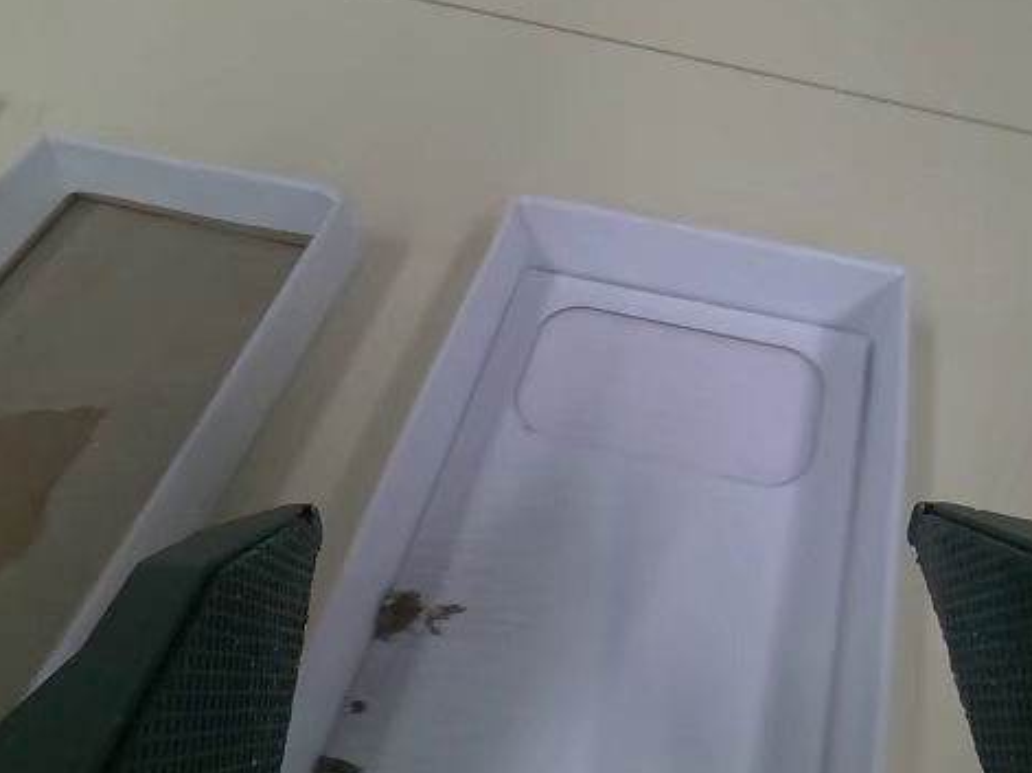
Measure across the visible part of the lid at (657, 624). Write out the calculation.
Real size ≈ 11.0 cm
Opposite edges: (332, 594), (893, 647)
Size in pixels = √((893 − 332)² + (647 − 594)²) = 563 px
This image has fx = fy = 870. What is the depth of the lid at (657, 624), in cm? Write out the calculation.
Distance = focal length × real size ÷ size in pixels = 870 × 11.0 ÷ 563 = 17.0 cm
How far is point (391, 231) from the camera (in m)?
0.249
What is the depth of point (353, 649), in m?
0.175
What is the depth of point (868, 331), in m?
0.217
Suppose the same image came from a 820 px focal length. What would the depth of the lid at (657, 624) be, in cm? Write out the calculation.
Distance = focal length × real size ÷ size in pixels = 820 × 11.0 ÷ 563 = 16.0 cm
